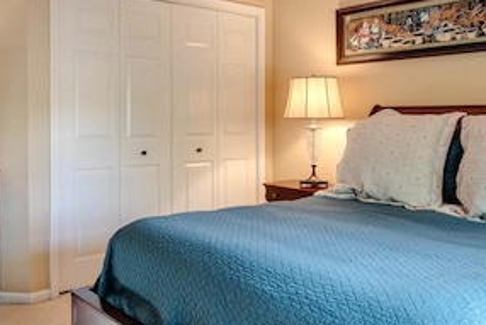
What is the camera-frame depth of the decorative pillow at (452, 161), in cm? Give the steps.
Edge pixels: (456, 127), (451, 204)
Real size across the view ≈ 39.0 cm
Size in pixels = √((456 - 451)² + (204 - 127)²) = 77 px
Focal length ≈ 500 px
Distance from the camera = focal length × real size / size in pixels = 500 × 39.0 / 77 = 253.2 cm
